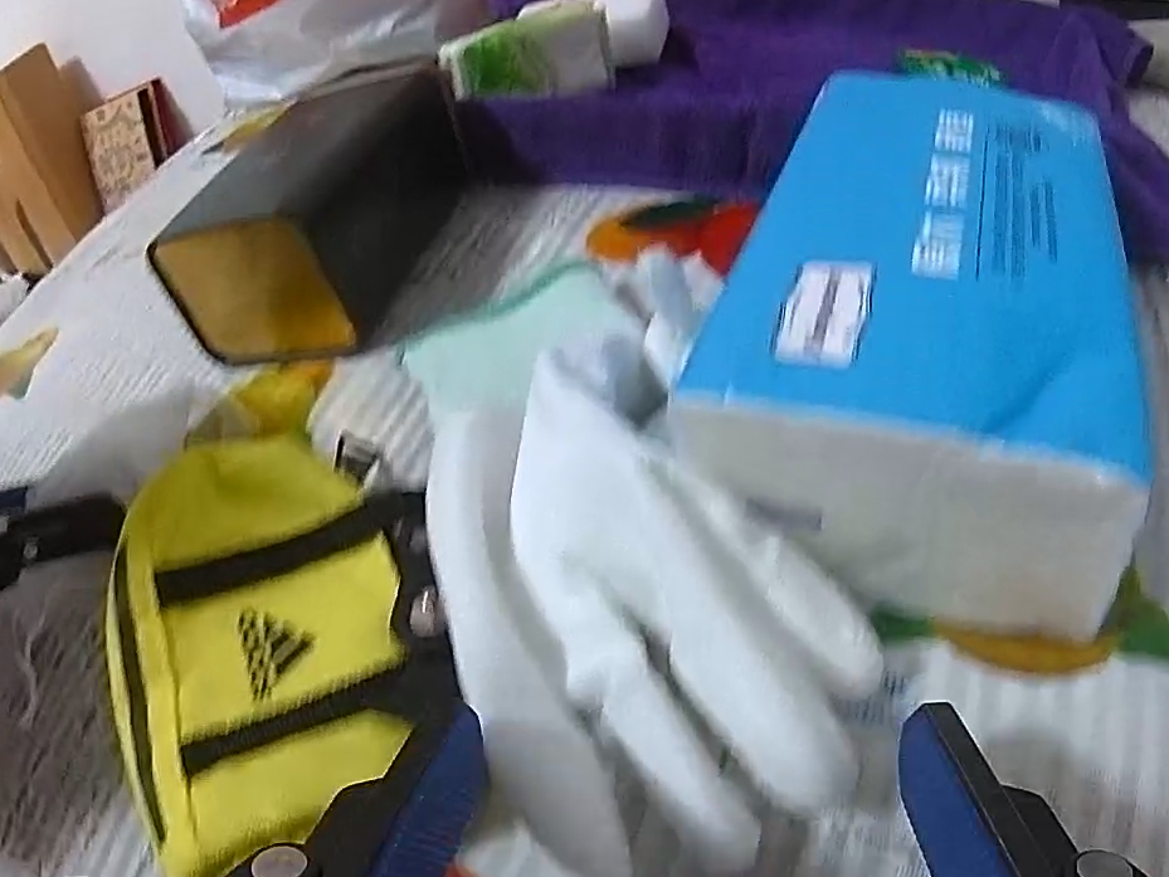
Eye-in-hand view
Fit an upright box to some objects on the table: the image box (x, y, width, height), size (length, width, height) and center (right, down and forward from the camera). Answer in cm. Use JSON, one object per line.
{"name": "blue tissue box", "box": [669, 73, 482, 566], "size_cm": [14.0, 8.5, 6.0], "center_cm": [8.6, -3.2, 16.9]}

